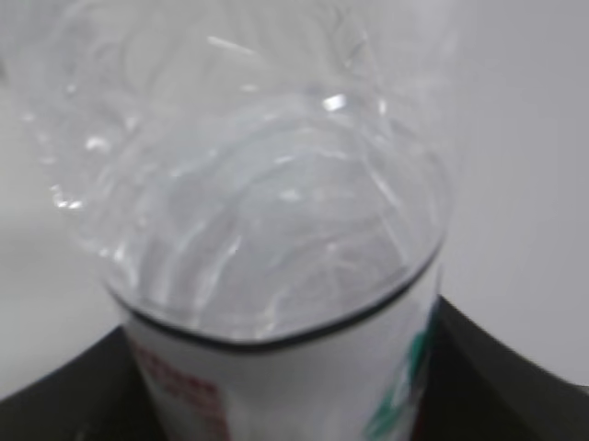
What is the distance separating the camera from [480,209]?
12.29 inches

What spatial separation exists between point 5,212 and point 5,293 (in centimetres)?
3.2

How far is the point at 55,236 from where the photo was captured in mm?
197

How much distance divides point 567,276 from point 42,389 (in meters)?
0.299

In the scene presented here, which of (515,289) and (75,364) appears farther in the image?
(515,289)

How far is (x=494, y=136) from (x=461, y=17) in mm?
89

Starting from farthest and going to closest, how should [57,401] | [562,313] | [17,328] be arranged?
[562,313] → [17,328] → [57,401]

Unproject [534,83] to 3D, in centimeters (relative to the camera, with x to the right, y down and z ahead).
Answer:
(15.4, -7.8, 29.6)

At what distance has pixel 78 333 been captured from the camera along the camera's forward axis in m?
0.198

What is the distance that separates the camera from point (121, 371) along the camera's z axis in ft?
0.255

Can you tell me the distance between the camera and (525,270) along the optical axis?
0.976 ft

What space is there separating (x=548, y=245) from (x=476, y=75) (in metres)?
0.124

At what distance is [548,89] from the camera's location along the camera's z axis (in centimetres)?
29.0

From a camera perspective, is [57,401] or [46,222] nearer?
[57,401]

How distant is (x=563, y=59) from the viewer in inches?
11.19

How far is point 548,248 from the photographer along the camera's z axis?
0.291 m

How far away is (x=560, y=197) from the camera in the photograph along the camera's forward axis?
28.6cm

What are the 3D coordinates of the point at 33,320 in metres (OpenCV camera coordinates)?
(-0.107, 0.048, 0.186)

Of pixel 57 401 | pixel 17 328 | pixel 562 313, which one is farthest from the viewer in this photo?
pixel 562 313

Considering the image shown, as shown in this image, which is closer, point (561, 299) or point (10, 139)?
point (10, 139)

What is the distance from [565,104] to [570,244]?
0.088 metres

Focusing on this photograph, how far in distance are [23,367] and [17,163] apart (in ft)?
0.274

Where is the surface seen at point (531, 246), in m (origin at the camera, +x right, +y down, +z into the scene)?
(0.153, 0.028, 0.296)
